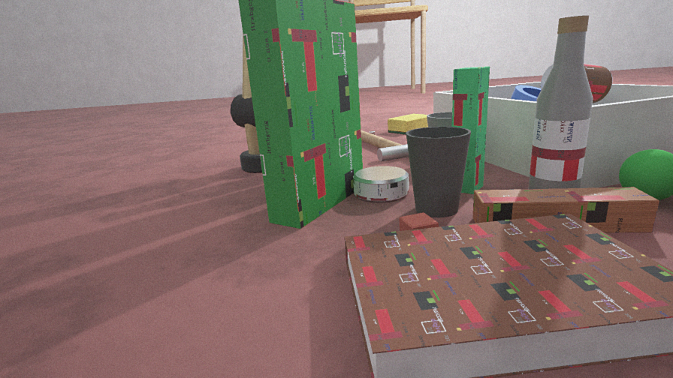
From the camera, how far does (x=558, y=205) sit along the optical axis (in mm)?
415

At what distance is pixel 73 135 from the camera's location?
149.9 centimetres

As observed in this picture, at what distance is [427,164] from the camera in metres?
0.464

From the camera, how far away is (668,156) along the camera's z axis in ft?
1.517

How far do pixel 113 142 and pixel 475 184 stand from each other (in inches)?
47.25

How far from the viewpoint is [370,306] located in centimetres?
27.2

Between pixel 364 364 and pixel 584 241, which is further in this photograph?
pixel 584 241

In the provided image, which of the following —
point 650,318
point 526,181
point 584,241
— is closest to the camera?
point 650,318

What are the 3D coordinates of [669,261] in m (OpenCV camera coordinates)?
(0.315, 0.069, 0.356)

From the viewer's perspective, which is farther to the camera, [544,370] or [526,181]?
[526,181]

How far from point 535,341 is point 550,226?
6.63 inches

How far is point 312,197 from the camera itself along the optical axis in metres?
0.501

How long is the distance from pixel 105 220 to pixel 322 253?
0.366 metres

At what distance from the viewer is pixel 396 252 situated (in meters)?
0.344

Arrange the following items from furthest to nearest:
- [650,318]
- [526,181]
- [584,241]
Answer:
[526,181] → [584,241] → [650,318]

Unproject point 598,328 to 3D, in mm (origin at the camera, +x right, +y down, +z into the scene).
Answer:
(167, 89, 240)

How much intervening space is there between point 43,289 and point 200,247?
0.515 feet

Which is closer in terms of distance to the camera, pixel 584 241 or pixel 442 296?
pixel 442 296

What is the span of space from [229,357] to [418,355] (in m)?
0.139

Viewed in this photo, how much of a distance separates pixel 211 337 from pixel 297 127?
0.836 ft

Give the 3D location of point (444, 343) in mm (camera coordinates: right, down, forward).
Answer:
(66, 95, 231)

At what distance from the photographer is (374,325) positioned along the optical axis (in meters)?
0.252

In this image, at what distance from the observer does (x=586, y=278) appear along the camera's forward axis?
28.5cm
